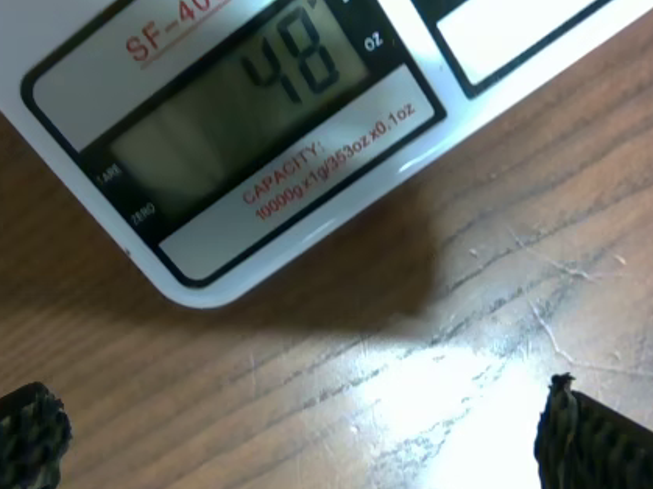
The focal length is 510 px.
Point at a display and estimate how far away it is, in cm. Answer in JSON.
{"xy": [290, 69], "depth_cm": 10.2}
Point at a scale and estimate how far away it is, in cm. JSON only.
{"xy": [231, 92], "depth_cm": 10.2}
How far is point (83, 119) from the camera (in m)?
0.101
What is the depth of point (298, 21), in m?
0.099
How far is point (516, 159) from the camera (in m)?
0.124
